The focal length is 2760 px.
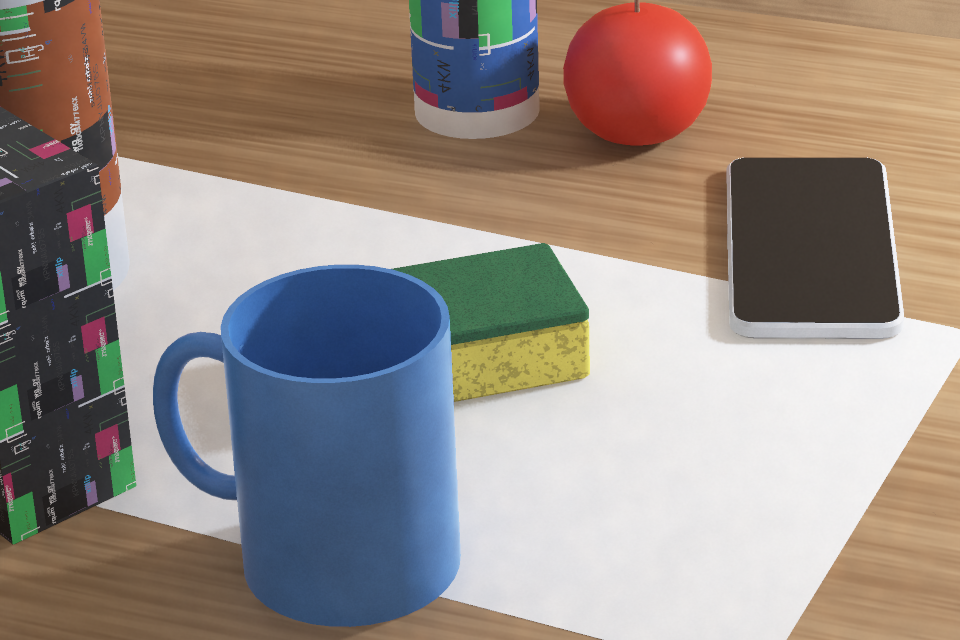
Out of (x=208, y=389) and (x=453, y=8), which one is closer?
(x=208, y=389)

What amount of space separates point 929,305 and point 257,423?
367 millimetres

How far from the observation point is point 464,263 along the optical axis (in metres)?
1.228

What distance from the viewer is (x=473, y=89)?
1.394 m

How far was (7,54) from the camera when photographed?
120.1 centimetres

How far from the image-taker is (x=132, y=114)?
1.446 meters

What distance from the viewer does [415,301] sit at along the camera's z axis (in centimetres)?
107.0

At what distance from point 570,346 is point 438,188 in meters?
0.194

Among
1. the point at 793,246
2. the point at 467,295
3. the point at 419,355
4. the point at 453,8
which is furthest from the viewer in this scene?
the point at 453,8

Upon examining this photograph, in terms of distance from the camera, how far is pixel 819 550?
109.5 cm

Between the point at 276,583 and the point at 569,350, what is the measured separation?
0.198 m

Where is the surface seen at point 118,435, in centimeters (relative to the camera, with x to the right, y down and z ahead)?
(-14.8, 4.7, 113.1)

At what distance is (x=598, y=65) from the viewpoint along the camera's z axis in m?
1.358

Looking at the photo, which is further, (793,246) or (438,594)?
(793,246)

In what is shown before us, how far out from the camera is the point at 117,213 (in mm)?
1281

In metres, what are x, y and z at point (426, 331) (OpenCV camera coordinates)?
(-0.021, 0.004, 1.071)

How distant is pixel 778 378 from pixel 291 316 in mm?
239
